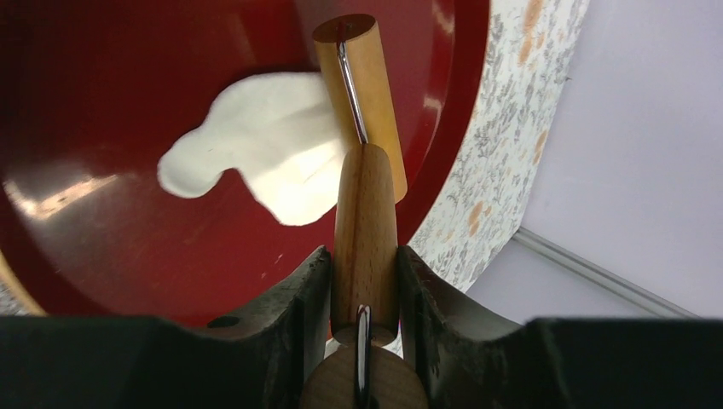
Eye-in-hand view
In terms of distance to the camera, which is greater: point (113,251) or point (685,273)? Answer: point (685,273)
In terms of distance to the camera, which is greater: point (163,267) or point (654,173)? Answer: point (654,173)
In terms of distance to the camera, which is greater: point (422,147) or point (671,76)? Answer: point (671,76)
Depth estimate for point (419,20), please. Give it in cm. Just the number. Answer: 24.2
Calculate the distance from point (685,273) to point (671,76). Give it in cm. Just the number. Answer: 33.9
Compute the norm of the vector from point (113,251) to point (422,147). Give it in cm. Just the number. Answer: 24.0
